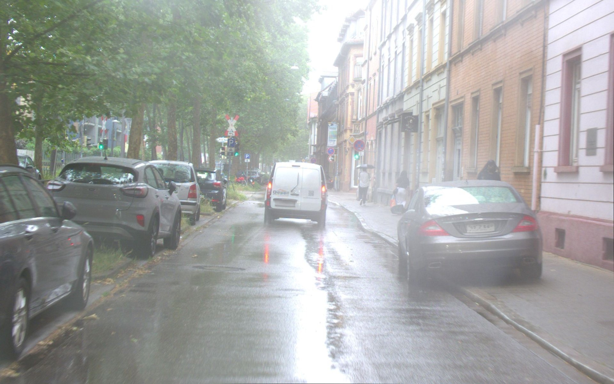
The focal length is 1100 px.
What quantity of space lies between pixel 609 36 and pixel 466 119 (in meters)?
15.1

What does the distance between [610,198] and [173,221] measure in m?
7.03

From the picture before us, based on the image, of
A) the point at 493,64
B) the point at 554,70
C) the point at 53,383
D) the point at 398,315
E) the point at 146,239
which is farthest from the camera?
the point at 493,64

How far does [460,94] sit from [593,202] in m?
15.0

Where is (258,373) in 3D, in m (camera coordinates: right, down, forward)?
(-0.35, 1.38, 8.22)

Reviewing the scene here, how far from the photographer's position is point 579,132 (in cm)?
1906

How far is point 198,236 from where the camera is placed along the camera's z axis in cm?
2292

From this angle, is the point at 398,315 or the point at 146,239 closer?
the point at 398,315

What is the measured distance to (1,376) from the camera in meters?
7.60

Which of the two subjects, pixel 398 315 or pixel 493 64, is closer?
pixel 398 315

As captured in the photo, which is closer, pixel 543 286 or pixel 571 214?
pixel 543 286

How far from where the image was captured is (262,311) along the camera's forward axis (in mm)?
11643

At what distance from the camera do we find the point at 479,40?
29112 millimetres

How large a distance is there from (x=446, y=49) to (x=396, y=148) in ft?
53.0

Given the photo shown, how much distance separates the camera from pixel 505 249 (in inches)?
559

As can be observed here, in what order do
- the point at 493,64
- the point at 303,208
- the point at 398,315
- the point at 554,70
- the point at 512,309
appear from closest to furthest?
the point at 398,315 → the point at 512,309 → the point at 554,70 → the point at 493,64 → the point at 303,208

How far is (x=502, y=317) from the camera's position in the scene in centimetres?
1205

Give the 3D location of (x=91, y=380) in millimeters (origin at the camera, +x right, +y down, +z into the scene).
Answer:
(-1498, 1346, 7707)

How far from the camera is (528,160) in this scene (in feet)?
74.3

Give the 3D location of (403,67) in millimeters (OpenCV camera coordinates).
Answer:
(4469, -5434, 49810)

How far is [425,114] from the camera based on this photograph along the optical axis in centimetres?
3969

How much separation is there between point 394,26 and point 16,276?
4931 centimetres

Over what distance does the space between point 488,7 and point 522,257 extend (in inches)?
608
